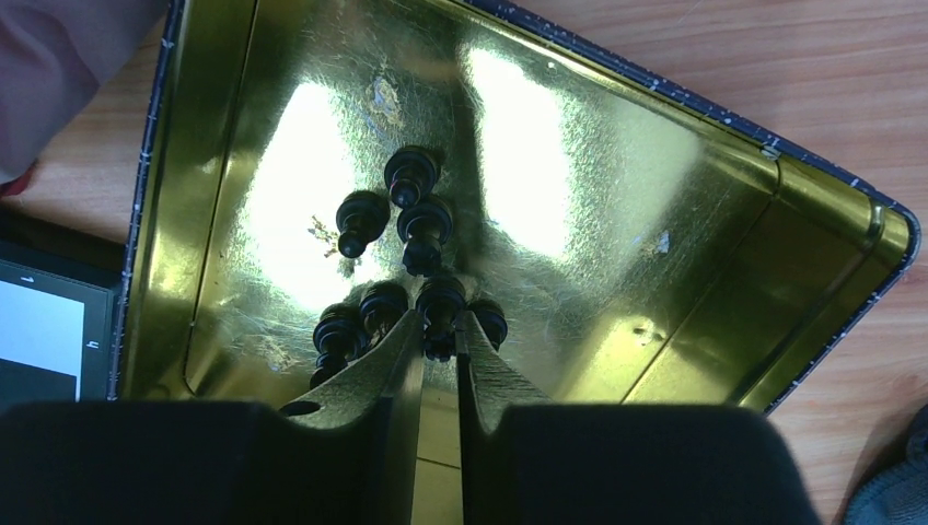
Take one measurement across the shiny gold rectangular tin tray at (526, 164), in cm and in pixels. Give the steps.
Actual size ≈ 16.4 cm
Edge pixels: (137, 200), (902, 207)
Size in pixels = √((902 - 137)² + (207 - 200)²) = 765 px
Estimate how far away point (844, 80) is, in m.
0.14
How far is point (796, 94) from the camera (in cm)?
14.4
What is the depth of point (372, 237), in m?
0.15
